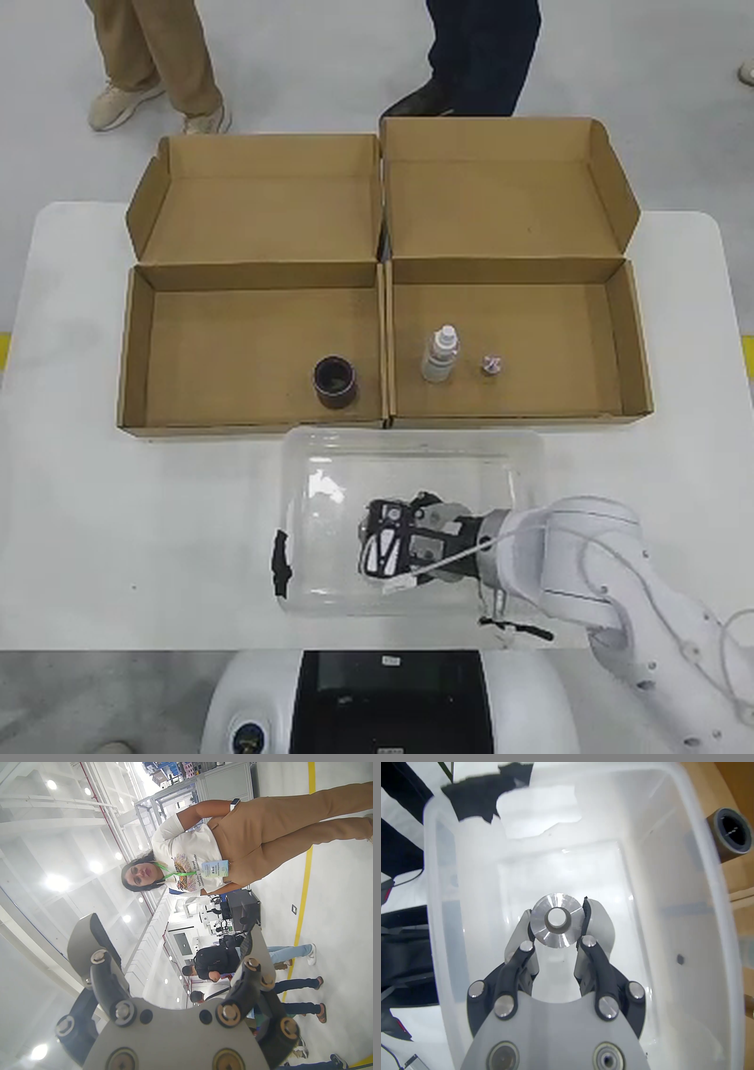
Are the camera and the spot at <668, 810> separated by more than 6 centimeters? Yes
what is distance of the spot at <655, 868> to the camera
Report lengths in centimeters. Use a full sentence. Looking through the camera, the spot at <655, 868> is about 13.6 centimeters away.
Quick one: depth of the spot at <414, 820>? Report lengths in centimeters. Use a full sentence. From the viewpoint of this photo, the spot at <414, 820> is 81.5 centimeters away.
